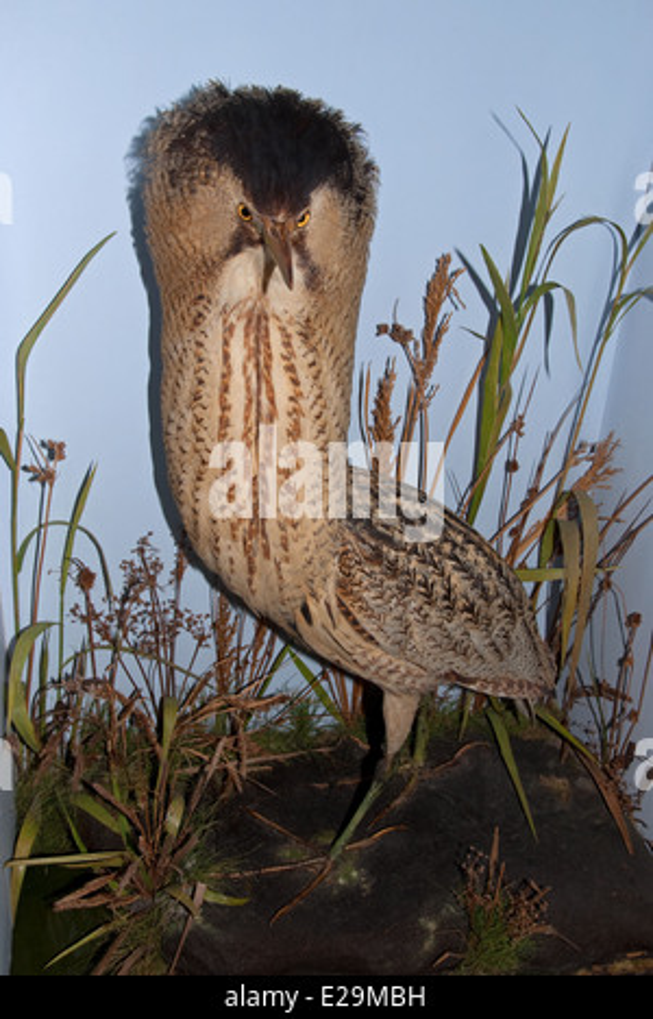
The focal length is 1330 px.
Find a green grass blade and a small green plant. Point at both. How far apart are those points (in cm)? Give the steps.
Green grass blade: pixel (42, 325), depth ≈ 89.6 cm
Small green plant: pixel (499, 915), depth ≈ 91.9 cm
Difference across the image ≈ 51.1 cm
Depth difference = 91.9 - 89.6 = 2.3 cm
Distance = √(difference across the image² + depth difference²) = √(51.1² + 2.3²) = 51.2 cm
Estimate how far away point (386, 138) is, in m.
0.976
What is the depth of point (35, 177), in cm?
92.1
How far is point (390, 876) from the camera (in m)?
0.959
